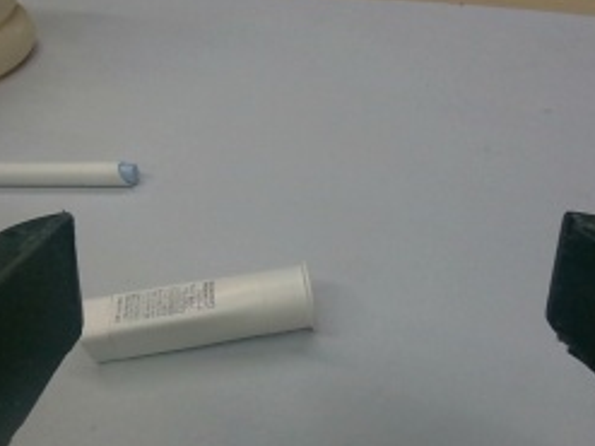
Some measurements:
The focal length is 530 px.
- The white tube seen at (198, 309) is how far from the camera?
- 0.191 metres.
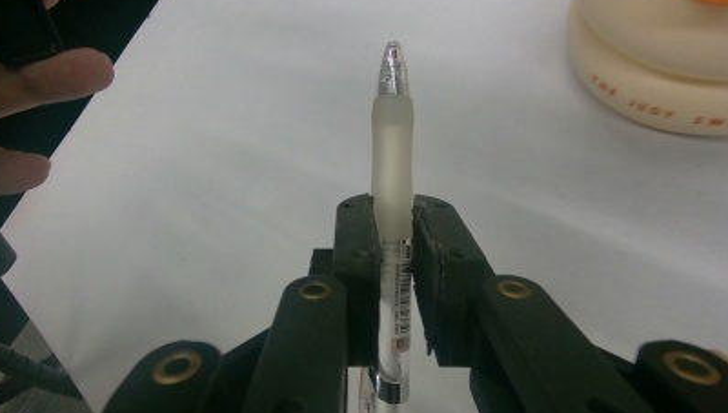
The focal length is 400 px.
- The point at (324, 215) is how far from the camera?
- 0.207 metres.
